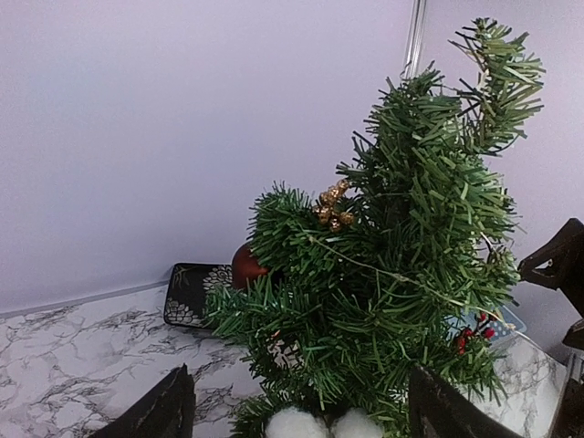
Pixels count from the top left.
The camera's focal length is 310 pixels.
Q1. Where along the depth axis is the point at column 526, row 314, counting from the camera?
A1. 62.8 centimeters

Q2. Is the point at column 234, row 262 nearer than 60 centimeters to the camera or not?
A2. yes

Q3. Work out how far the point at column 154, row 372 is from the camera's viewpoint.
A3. 39.9 centimeters

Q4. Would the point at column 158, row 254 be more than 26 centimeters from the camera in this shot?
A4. yes

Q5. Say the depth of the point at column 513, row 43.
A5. 10.0 centimeters

